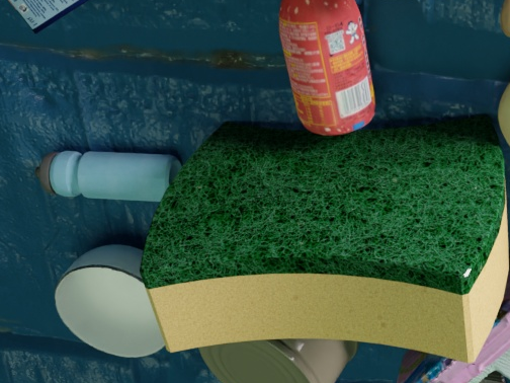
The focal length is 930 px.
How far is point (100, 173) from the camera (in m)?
0.781
